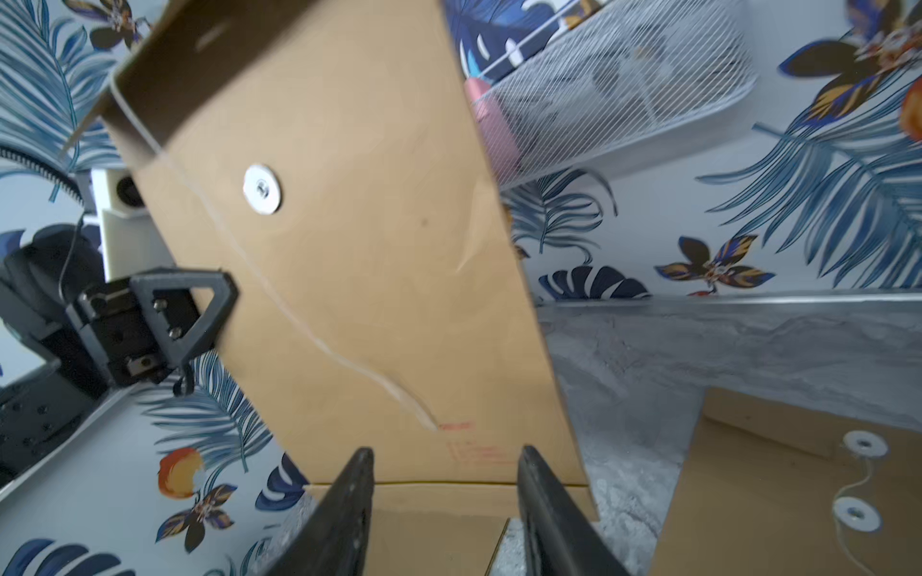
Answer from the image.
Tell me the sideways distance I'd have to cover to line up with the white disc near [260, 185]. Left 10.3 cm
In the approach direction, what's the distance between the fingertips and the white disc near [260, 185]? 11.6 cm
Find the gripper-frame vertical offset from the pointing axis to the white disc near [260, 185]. Up 5.3 cm
